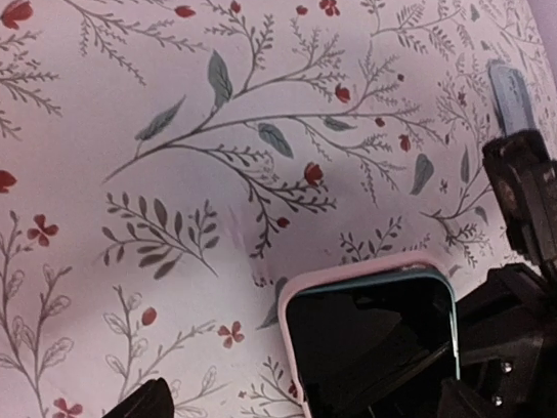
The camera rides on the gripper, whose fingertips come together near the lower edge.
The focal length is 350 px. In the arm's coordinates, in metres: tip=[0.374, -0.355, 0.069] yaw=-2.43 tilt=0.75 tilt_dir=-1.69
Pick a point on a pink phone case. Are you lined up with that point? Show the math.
Pink phone case: pixel (393, 263)
Where the gripper would land, going straight down: (221, 345)
Offset right in the image: about 0.055 m
Offset up in the image: about 0.037 m
Image right, in the arm's axes = (cos(yaw), sin(yaw)) = (cos(-2.43), sin(-2.43)) = (-0.757, -0.653)
Image up, in the arm's axes = (-sin(yaw), cos(yaw)) = (0.653, -0.757)
Move = offset right * image right + offset up * image up = 0.055 * (-0.757, -0.653) + 0.037 * (0.653, -0.757) = (-0.017, -0.064) m
Target = tip + move = (0.374, -0.355) + (-0.017, -0.064) = (0.357, -0.419) m
Length of the move = sqrt((-0.017)^2 + (-0.064)^2) = 0.066 m
Lined up (within 0.02 m)? 0.066 >= 0.02, so no
